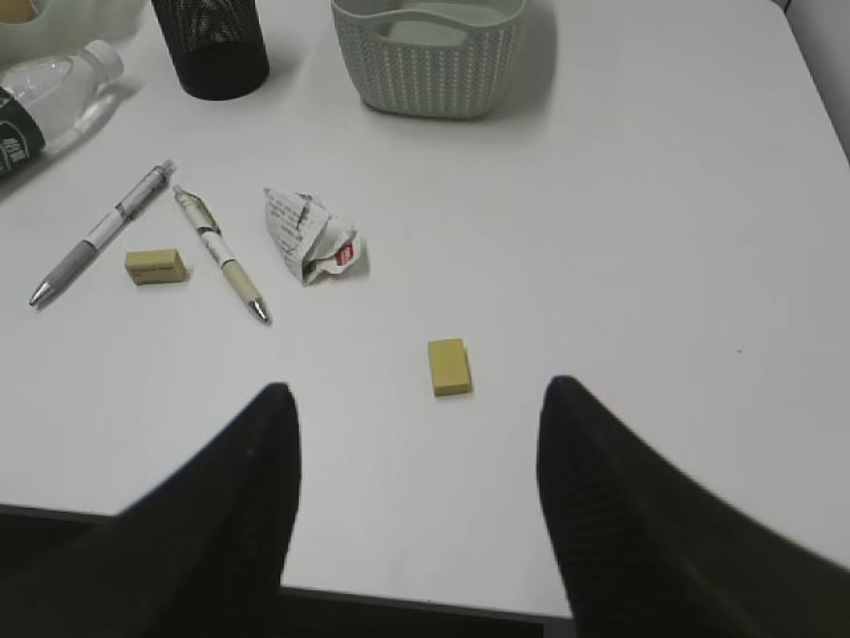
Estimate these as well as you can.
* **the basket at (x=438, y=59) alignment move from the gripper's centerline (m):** 0.021 right, 0.032 up
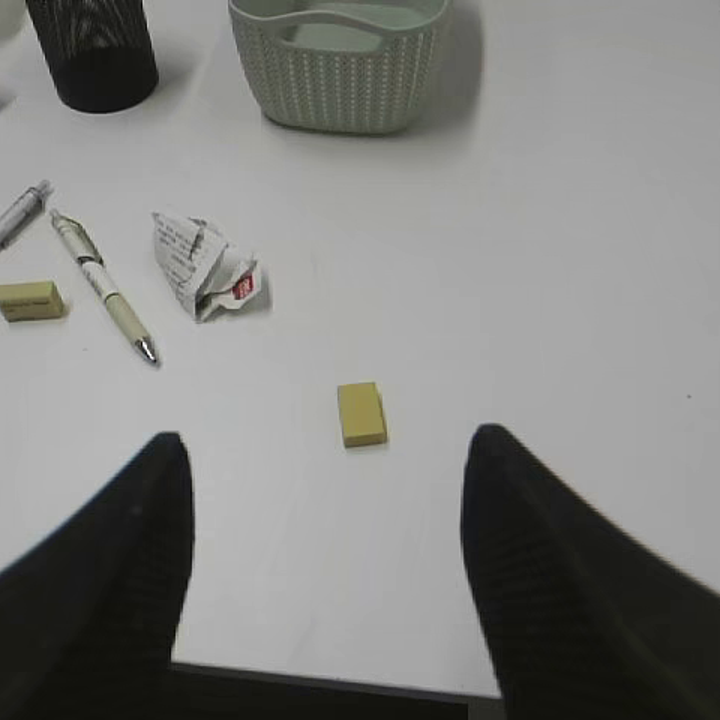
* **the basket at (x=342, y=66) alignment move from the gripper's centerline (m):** 0.016 right, 0.032 up
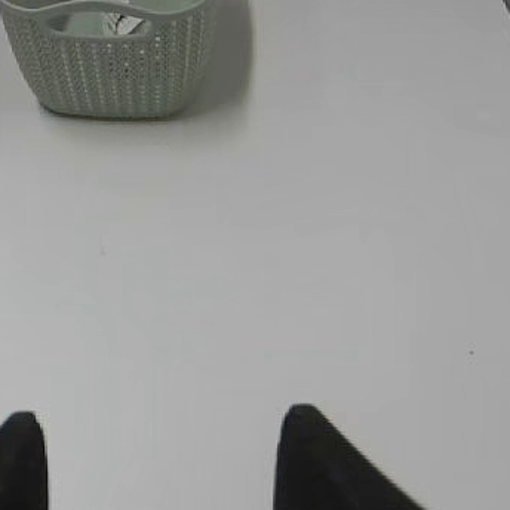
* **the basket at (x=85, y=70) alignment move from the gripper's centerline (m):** 0.046 left, 0.020 up
